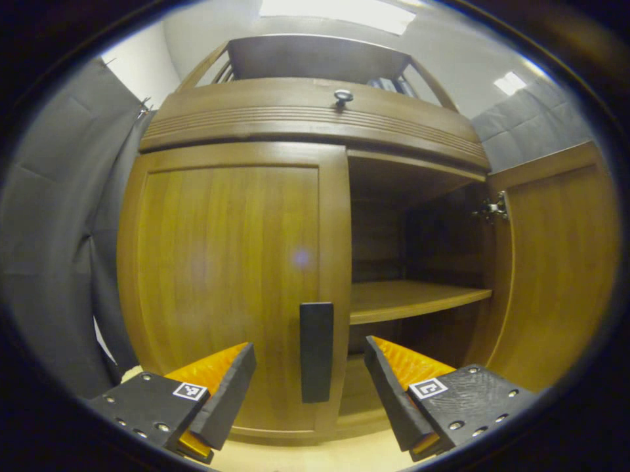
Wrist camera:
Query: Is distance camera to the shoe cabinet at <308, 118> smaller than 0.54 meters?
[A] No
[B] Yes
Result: B
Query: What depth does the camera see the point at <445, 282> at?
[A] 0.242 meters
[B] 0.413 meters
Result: B
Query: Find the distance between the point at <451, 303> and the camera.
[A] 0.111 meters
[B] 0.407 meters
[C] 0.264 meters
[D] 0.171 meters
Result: C
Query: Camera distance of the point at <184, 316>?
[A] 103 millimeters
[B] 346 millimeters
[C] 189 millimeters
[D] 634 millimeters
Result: C
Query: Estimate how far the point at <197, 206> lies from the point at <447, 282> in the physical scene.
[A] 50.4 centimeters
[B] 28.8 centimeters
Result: A
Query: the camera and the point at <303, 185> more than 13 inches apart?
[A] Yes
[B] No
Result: B
